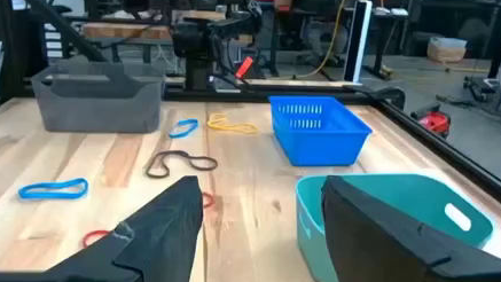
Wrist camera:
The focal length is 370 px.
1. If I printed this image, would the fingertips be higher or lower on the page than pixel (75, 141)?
In the image, the fingertips appear lower than pixel (75, 141).
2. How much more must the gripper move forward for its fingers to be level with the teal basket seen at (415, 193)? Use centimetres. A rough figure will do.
Along the gripper's pointing direction, the teal basket seen at (415, 193) lies ahead of the fingertips by 23 cm.
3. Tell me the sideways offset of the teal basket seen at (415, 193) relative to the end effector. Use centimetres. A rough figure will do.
Centering the tool tip on the teal basket seen at (415, 193) calls for a sideways translation of 17 cm to the right.
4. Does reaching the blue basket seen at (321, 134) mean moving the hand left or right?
To reach the blue basket seen at (321, 134), the hand has to go right.
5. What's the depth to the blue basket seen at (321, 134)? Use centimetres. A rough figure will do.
The camera is separated from the blue basket seen at (321, 134) by 48 cm.
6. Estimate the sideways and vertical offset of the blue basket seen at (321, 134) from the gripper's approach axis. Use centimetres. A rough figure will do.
In the gripper's frame, pointing the fingers straight at the blue basket seen at (321, 134) calls for a shift of 10 cm to the right and 12 cm down.
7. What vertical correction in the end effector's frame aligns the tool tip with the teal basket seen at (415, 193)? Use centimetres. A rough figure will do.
The up/down move of the end effector in its own frame that lines it up with the teal basket seen at (415, 193) is 13 cm down.
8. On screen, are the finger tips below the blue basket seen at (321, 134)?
Yes.
